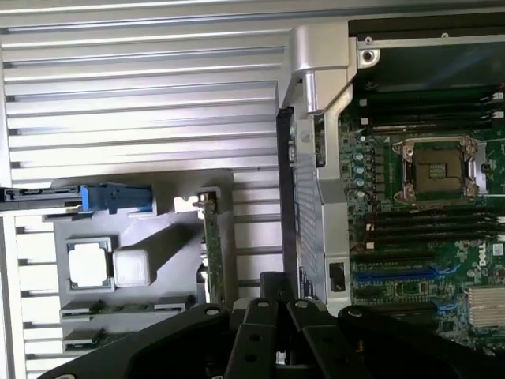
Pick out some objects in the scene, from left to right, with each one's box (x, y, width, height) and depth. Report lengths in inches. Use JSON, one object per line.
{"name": "gray parts tray", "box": [54, 170, 184, 180], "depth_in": 13.7}
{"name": "blue plastic connector", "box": [80, 183, 73, 31], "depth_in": 9.6}
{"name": "white square block", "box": [113, 250, 39, 37], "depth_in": 9.1}
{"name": "open computer chassis", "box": [277, 13, 228, 342], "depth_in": 13.8}
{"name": "green computer motherboard", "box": [339, 86, 166, 269], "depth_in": 13.8}
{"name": "blue plastic connector", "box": [356, 267, 82, 15], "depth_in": 13.7}
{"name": "silver heat sink", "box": [469, 287, 36, 40], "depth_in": 13.8}

